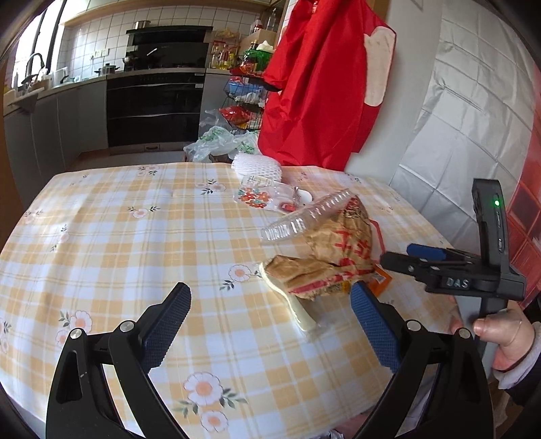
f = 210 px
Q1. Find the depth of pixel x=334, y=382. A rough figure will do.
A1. 18 cm

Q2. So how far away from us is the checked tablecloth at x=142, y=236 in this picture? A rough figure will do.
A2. 29 cm

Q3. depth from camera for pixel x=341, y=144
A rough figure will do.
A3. 59 cm

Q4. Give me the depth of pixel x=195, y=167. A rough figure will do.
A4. 50 cm

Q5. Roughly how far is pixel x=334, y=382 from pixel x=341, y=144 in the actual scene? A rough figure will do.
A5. 61 cm

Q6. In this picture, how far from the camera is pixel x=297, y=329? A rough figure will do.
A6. 23 cm

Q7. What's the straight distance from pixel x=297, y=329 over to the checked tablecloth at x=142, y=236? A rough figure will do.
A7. 27 cm

